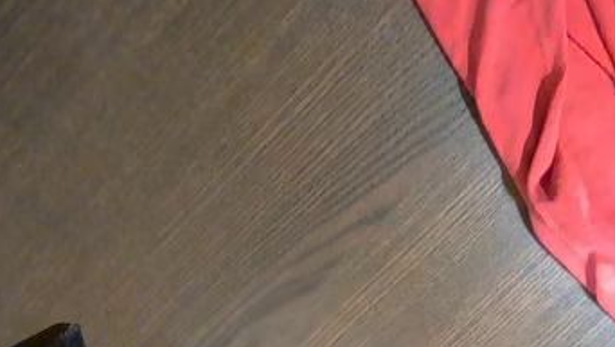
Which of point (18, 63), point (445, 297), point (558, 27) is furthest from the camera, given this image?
point (445, 297)

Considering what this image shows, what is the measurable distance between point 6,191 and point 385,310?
0.19 metres

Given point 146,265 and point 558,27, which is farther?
point 146,265

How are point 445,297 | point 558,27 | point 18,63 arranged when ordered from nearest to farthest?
1. point 558,27
2. point 18,63
3. point 445,297

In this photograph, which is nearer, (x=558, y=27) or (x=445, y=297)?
(x=558, y=27)

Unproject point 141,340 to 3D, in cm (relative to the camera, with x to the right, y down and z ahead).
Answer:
(-8.2, 8.3, 30.5)

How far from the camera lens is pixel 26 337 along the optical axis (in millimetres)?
307

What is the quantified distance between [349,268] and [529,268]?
0.09m

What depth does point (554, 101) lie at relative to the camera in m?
0.26

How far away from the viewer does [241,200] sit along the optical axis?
0.934 feet

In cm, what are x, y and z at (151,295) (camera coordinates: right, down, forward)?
(-7.6, 6.0, 29.9)

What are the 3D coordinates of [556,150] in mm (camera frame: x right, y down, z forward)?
(118, -11, 266)

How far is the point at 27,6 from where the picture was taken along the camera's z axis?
0.27m

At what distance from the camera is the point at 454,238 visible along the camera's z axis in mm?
285

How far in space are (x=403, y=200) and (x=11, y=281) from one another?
0.19 m

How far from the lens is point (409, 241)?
28.6cm

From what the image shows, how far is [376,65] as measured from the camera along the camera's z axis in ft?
0.87

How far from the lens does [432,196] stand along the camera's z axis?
280mm

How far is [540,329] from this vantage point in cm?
29.6

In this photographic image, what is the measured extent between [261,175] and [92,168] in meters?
0.08

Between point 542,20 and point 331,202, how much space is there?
129mm

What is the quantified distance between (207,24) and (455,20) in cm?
11.2

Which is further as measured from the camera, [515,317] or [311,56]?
[515,317]
